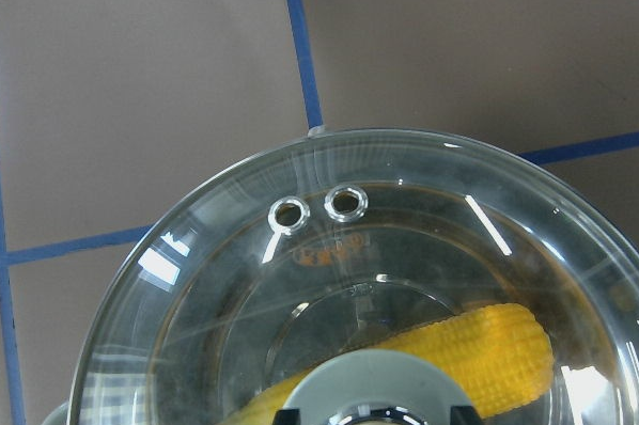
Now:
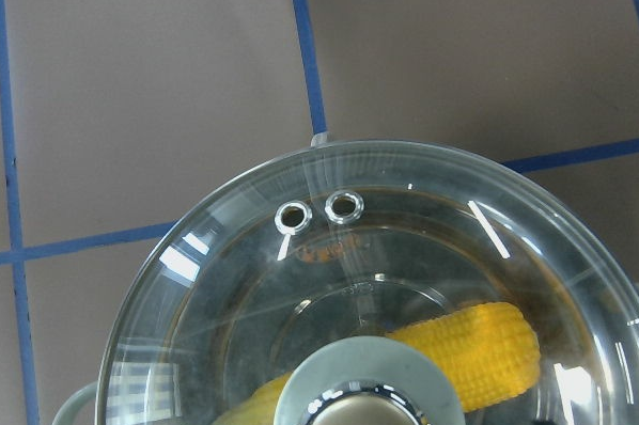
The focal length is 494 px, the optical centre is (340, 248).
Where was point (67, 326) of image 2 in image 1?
[54, 333]
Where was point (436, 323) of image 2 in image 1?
[442, 325]
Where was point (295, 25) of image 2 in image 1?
[287, 14]
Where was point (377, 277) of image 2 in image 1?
[379, 277]
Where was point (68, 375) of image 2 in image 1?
[56, 384]
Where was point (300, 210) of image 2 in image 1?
[297, 208]
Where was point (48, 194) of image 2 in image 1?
[31, 196]
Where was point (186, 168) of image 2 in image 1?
[175, 165]
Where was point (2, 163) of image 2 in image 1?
out of view
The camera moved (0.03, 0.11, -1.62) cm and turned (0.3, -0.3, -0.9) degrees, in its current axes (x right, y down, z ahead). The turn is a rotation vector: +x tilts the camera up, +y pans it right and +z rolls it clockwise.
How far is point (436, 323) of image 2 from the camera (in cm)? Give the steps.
Same point in image 1: (442, 325)
Lens distortion: small
Without the rotation = (442, 325) rotated by (-0.3, 0.3, 0.9) degrees = (444, 329)
Shift in x = 444 - 436 = 8 px, too small to triangulate
Depth: about 25.9 cm
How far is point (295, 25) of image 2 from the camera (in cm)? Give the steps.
Same point in image 1: (287, 14)
Lens distortion: small
Without the rotation = (287, 14) rotated by (-0.3, 0.3, 0.9) degrees = (293, 17)
Shift in y = 17 - 25 = -8 px, too small to triangulate
Depth: about 37.0 cm
